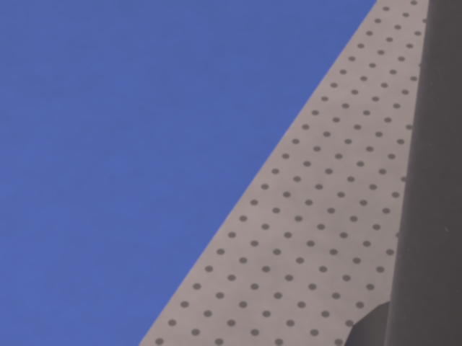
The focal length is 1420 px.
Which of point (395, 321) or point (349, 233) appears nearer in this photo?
point (395, 321)

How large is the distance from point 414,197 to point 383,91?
0.54m

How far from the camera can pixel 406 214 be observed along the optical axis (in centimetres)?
66.7

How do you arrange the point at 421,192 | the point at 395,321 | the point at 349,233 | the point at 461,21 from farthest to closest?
the point at 349,233, the point at 395,321, the point at 421,192, the point at 461,21

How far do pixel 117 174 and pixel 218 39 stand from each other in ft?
1.28

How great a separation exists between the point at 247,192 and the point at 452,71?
0.53 m

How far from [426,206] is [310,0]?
2.12 m

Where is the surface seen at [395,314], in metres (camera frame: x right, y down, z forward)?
(0.083, 0.071, 0.714)

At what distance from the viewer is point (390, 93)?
3.869ft

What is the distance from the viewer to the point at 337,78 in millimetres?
1193

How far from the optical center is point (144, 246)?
228.5 cm

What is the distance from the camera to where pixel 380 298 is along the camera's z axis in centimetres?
102.6

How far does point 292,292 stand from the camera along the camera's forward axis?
1030mm

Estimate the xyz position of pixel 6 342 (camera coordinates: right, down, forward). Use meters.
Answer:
(-0.340, 0.258, 2.151)

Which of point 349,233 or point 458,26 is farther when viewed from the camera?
point 349,233

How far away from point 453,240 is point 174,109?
188.8 centimetres

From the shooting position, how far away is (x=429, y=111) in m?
0.60

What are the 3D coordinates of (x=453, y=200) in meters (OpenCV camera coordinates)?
(0.098, 0.012, 0.622)

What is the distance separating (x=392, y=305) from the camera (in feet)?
2.36

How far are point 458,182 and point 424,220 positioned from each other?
1.50 inches

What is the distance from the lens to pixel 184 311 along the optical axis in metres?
1.02

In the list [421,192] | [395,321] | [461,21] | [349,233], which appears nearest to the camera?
[461,21]
